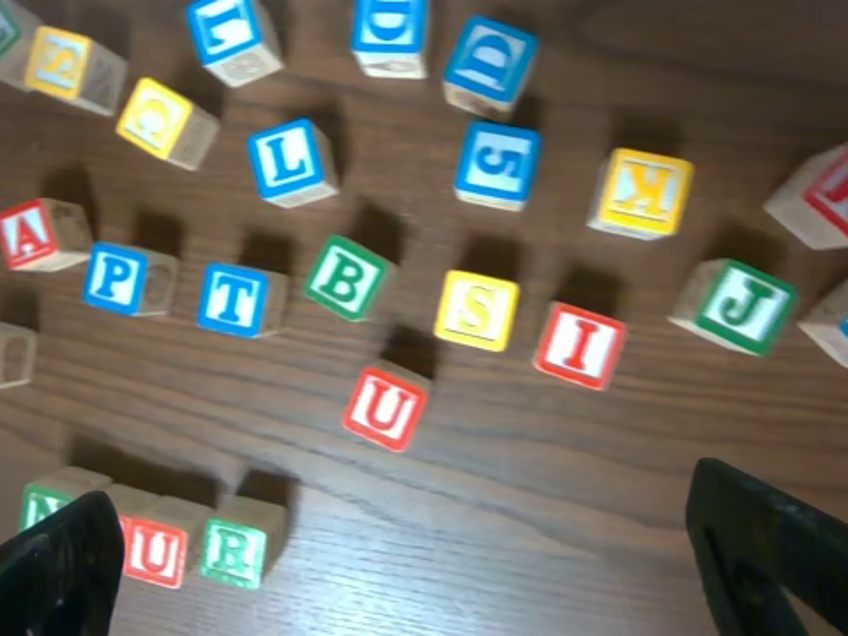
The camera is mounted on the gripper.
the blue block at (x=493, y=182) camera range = 24 centimetres.
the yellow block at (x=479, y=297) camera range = 24 centimetres.
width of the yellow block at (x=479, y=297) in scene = 3 centimetres.
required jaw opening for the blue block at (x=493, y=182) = 3 centimetres.
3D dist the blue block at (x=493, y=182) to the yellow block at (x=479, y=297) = 5 centimetres.
